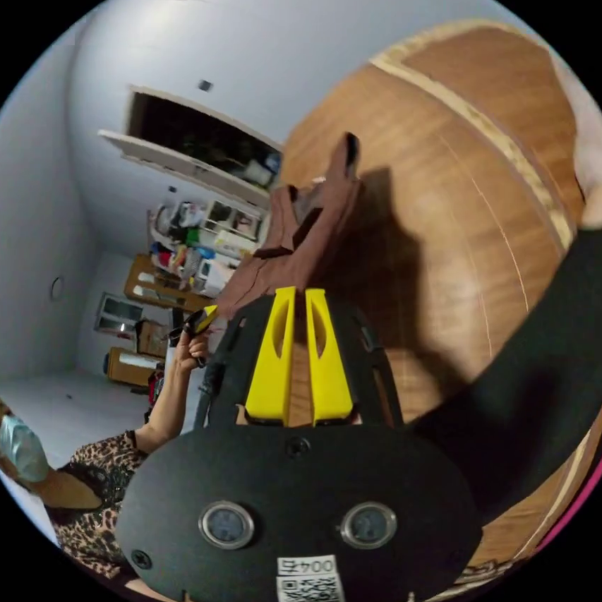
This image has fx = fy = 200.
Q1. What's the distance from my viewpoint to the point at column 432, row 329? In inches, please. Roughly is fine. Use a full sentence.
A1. From the viewpoint of this photo, the point at column 432, row 329 is 12 inches away.

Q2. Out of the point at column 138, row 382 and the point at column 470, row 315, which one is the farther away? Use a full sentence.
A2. In this photo, of the point at column 138, row 382 and the point at column 470, row 315, the more distant one is the point at column 138, row 382.

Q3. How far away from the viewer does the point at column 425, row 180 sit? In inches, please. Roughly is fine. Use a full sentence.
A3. By my estimate, the point at column 425, row 180 is 14 inches from the camera.

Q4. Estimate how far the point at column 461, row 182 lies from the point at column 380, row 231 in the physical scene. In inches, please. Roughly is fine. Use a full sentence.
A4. Going straight from the point at column 380, row 231 to the point at column 461, row 182 covers 9 inches.

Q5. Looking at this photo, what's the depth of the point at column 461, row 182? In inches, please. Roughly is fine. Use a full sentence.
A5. The photo places the point at column 461, row 182 at a depth of 11 inches.

